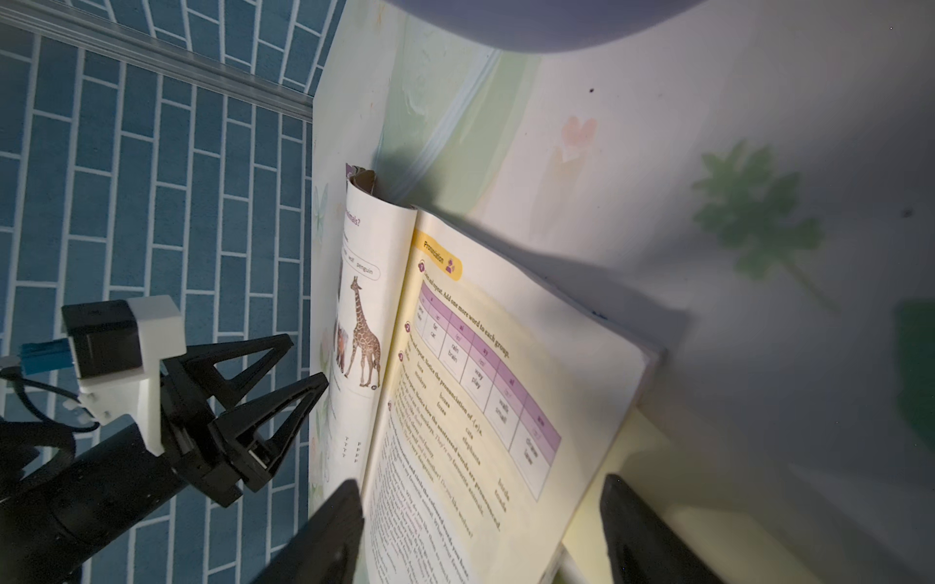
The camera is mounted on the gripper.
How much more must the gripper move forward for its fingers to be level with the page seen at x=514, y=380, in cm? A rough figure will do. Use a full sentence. Along where the gripper points, the separation between its tips and the page seen at x=514, y=380 is 5 cm.
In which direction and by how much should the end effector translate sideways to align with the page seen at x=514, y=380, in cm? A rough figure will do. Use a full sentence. The sideways correction needed to align the end effector with the page seen at x=514, y=380 is 2 cm right.
